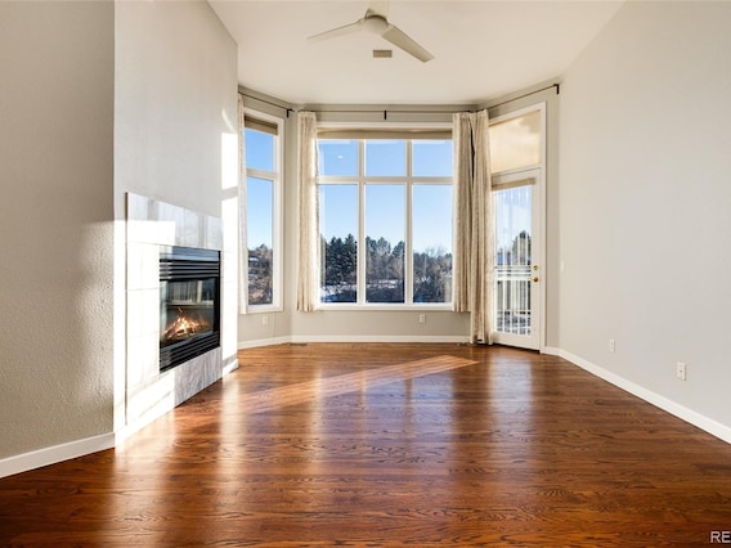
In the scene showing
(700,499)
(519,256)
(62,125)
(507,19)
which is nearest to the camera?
(700,499)

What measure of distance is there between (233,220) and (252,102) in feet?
6.28

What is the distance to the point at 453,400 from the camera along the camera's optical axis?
10.2ft

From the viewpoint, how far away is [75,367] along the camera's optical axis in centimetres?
226

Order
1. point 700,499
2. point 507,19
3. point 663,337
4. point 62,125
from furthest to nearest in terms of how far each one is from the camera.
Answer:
point 507,19, point 663,337, point 62,125, point 700,499

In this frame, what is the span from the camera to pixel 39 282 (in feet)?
7.08

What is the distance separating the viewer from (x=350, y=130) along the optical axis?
558 cm

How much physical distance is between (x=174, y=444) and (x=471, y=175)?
4543 millimetres

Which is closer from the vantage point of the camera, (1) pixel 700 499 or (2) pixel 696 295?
(1) pixel 700 499

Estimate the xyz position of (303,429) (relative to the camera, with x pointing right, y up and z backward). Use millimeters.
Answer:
(-394, -989, -2591)

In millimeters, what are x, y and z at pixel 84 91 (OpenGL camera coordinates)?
(-1537, 998, -2281)

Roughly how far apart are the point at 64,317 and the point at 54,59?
1357mm

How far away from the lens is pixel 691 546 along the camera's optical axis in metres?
1.45

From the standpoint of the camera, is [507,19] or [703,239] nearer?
[703,239]

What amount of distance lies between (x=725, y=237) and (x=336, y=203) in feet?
14.2

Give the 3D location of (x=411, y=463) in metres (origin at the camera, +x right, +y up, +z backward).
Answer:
(0.24, -0.99, -2.10)

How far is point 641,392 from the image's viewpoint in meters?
3.11

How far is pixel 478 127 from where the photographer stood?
5.31 metres

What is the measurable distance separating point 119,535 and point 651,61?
435 cm

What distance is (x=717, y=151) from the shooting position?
239 cm

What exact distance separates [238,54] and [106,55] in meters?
2.22

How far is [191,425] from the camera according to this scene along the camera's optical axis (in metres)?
2.70

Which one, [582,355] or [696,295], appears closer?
[696,295]
